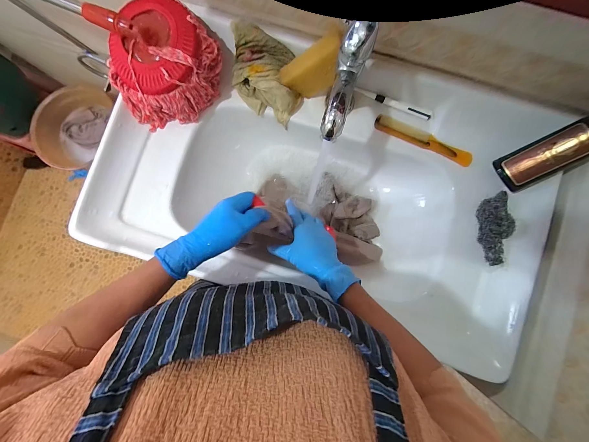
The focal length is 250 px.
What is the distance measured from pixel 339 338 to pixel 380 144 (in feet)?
1.343

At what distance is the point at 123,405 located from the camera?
147 millimetres

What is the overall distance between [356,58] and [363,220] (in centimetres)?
33.0

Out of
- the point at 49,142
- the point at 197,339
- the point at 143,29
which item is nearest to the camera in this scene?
the point at 197,339

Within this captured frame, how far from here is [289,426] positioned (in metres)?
0.143

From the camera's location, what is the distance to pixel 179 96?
45.5 cm

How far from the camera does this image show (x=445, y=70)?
0.417 m

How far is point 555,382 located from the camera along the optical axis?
37.8 centimetres

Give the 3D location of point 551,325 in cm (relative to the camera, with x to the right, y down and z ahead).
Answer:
(41.8, 17.0, 40.9)

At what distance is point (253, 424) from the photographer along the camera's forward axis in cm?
14.4

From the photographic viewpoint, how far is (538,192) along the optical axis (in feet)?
1.458

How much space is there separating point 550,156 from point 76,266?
190.9 centimetres

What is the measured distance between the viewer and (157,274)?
324 mm

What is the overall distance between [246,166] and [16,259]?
1.652m

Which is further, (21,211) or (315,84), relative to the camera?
(21,211)

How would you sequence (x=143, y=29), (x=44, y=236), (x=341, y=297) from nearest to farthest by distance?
(x=341, y=297) < (x=143, y=29) < (x=44, y=236)

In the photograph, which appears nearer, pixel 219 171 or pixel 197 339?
pixel 197 339

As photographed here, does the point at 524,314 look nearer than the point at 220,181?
Yes

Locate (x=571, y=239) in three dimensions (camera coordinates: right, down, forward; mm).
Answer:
(469, 31, 425)

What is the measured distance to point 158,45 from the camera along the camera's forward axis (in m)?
0.424

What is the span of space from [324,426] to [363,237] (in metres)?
0.461

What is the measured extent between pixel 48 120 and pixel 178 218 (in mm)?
985

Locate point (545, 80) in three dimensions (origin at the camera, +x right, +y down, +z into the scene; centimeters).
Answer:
(39.4, -22.0, 39.4)
